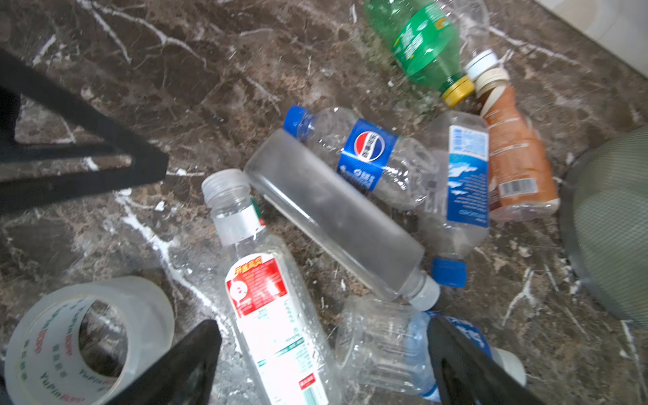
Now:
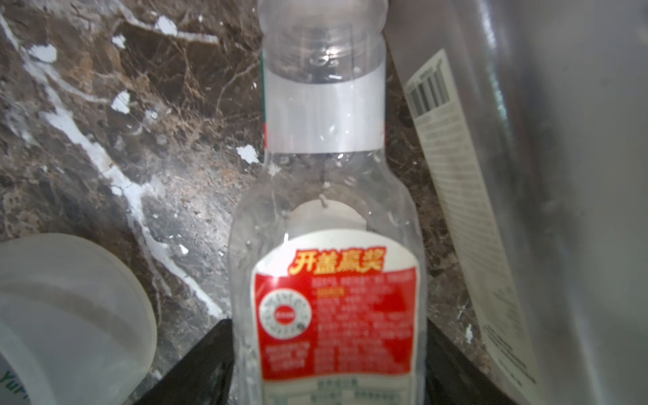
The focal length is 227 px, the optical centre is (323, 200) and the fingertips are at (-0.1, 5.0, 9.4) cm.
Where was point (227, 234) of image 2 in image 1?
[212, 258]
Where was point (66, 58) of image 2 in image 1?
[135, 192]
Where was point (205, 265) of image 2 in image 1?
[201, 277]
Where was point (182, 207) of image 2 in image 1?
[188, 249]
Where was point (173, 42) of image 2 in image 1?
[184, 177]
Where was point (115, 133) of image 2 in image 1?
[156, 220]
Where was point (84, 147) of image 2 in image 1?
[140, 229]
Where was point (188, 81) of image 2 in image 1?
[191, 191]
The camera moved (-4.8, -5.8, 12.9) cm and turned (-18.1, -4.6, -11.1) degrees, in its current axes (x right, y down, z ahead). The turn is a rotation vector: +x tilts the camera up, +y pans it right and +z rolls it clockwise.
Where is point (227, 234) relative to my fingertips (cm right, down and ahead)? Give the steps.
Match in image 1: (212, 258)
Lens distortion: small, but non-square pixels can throw off triangulation
Estimated depth ~ 11.6 cm
Right of the camera = (x - centre x) * depth / focal length = (227 - 323) * 11.6 / 227 = -4.9 cm
Down from the camera = (y - centre y) * depth / focal length = (234 - 200) * 11.6 / 227 = 1.7 cm
Offset = (right, down, depth) - fingertips = (-4.9, 1.7, 11.6) - (-0.1, 5.0, 9.4) = (-4.8, -3.3, 2.2) cm
Between the fingers? no
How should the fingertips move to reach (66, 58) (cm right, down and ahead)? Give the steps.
Match in image 1: (135, 192)
Lens distortion: small
Corrected for the turn = (135, 192) rotated by (18.1, 4.6, 11.1) degrees = (161, 84)
Disparity in x = 161 - 66 = 95 px
Pixels from centre = 161 - 323 = -162 px
Depth = (focal length * move right - pixels from centre * move ahead) / disparity = (227 * (-4.8) - (-162) * 12.9) / 95 = (-1089.6 - (-2089.8)) / 95 = 1000.2 / 95 = 10.5 cm
Right of the camera ~ -11.9 cm
Down from the camera ~ -6.2 cm
Offset = (right, down, depth) - fingertips = (-11.9, -6.2, 10.5) - (-0.1, 5.0, 9.4) = (-11.8, -11.2, 1.1) cm
Between the fingers? no
